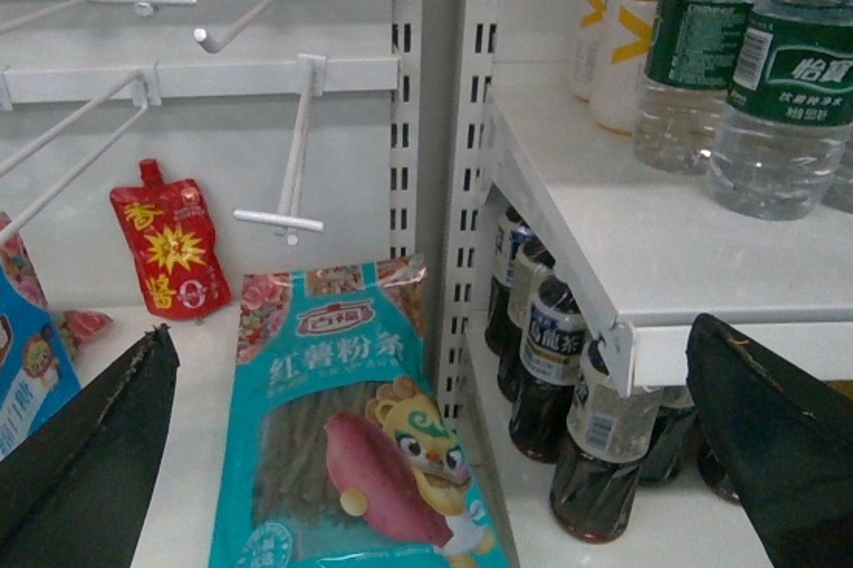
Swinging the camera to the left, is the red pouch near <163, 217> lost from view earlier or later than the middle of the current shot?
Later.
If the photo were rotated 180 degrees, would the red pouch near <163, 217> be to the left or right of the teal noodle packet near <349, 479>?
Right.
